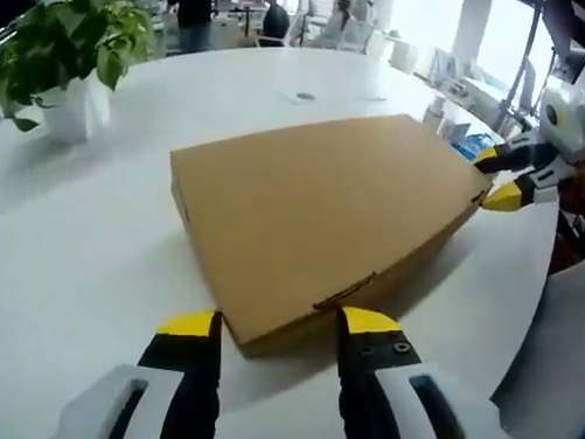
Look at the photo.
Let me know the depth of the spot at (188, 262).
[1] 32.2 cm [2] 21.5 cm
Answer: 2
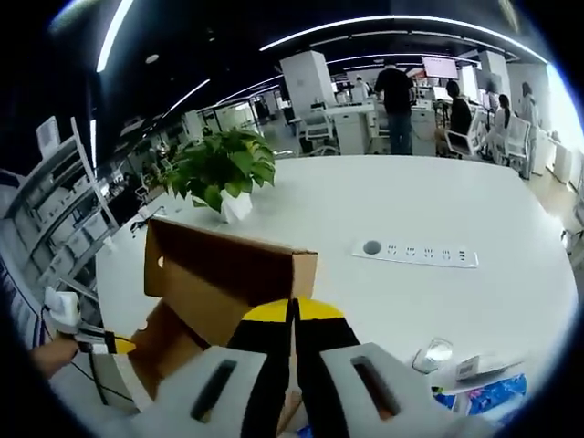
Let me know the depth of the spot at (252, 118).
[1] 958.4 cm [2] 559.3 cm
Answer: 2
